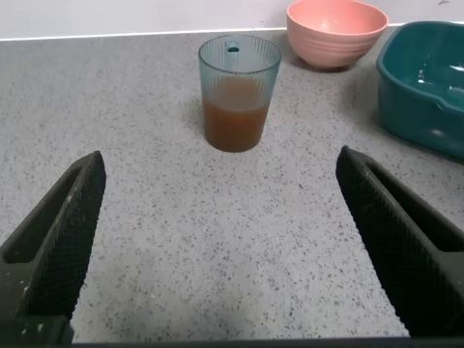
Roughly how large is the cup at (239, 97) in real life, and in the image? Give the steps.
Physical span ≈ 13.1 cm
Edges: (239, 35), (239, 151)
Span in the image = 151 - 35 = 116 px
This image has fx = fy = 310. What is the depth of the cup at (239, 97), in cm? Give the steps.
Depth = focal length · physical span / span in the image = 310 · 13.1 / 116 = 35.0 cm
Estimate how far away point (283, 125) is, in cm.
41.0
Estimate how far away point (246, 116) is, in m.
0.34
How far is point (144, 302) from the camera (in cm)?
25.4
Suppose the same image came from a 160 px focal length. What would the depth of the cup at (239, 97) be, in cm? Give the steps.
Depth = focal length · physical span / span in the image = 160 · 13.1 / 116 = 18.1 cm
